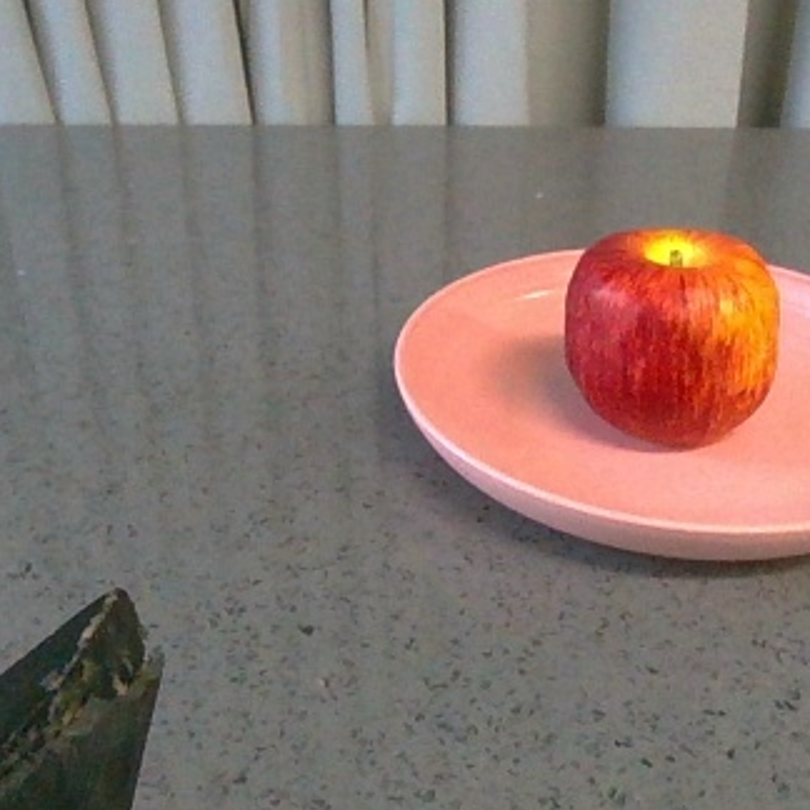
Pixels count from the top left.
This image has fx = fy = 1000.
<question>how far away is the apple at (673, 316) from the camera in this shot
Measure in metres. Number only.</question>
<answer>0.295</answer>
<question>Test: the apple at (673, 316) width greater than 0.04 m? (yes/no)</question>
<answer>yes</answer>
